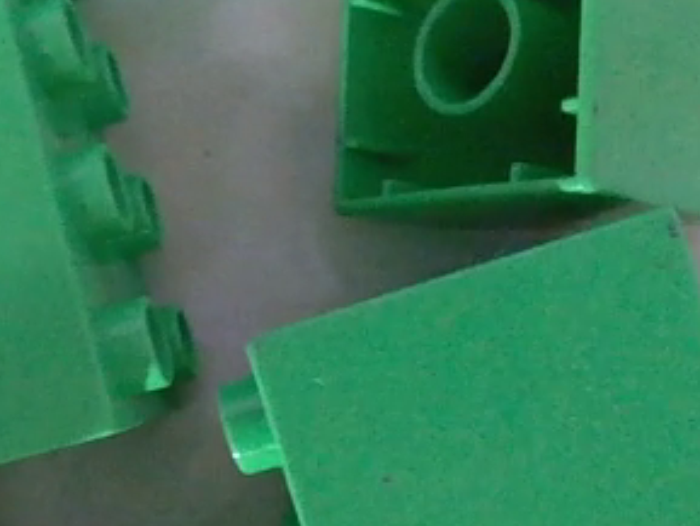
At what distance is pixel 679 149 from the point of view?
95 mm

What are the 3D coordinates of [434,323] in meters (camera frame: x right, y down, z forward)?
(0.007, 0.005, 0.084)

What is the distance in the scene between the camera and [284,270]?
0.117 m

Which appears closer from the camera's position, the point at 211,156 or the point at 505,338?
the point at 505,338

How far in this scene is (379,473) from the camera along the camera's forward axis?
8.3 cm

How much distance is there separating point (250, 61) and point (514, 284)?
51mm

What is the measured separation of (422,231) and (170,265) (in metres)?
0.031

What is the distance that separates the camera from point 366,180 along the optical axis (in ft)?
0.350

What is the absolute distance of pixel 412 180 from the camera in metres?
0.105

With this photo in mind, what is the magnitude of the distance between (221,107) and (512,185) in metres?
0.044

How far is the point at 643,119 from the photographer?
91 mm

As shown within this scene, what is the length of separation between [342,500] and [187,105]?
0.058 metres

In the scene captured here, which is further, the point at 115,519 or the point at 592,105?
the point at 115,519

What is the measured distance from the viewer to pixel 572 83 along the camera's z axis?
9.5 cm

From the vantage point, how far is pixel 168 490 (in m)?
0.114

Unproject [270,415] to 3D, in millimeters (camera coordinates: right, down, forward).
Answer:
(-7, 14, 83)

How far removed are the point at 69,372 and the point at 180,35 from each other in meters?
0.052

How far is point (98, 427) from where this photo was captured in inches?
3.32

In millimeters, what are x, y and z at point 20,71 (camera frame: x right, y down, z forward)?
(-31, -18, 87)

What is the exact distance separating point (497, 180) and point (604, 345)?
0.022m

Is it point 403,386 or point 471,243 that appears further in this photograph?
point 471,243
